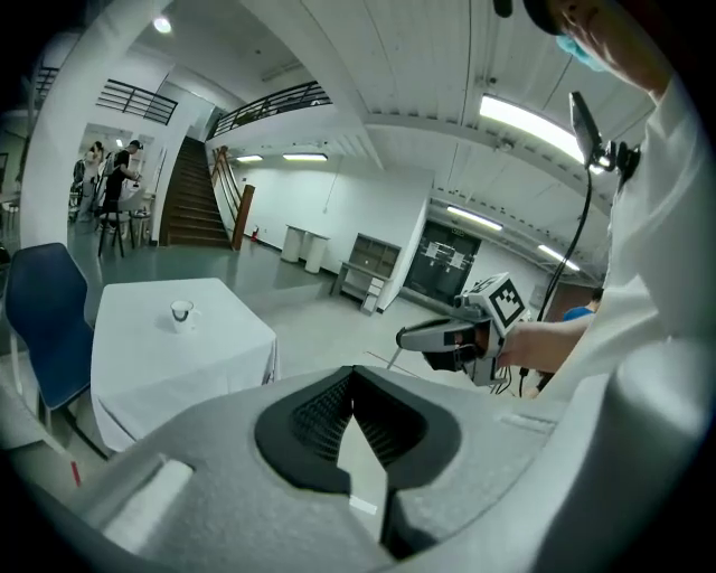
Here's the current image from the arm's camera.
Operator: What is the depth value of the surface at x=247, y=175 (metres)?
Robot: Around 4.029 m.
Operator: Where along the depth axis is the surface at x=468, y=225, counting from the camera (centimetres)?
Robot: I'd estimate 395.3 cm.
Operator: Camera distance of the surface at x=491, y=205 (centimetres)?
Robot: The surface at x=491, y=205 sits about 274.5 cm away.
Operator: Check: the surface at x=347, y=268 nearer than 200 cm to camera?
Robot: no
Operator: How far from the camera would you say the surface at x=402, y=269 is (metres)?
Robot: I'd estimate 3.315 m.
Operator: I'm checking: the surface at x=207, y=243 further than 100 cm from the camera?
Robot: yes
